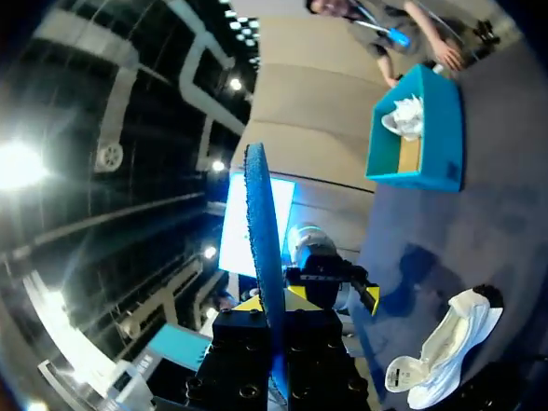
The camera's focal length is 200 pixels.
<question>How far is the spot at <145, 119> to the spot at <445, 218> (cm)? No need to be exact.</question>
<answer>436 cm</answer>
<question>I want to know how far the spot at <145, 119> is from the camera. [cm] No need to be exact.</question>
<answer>302 cm</answer>
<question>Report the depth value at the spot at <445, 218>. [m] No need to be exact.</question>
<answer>0.35 m</answer>
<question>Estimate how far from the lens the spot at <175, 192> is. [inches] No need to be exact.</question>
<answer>172 in</answer>
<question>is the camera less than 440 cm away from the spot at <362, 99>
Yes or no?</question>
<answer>Yes</answer>
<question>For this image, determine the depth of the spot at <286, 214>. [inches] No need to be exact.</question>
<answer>77 in</answer>
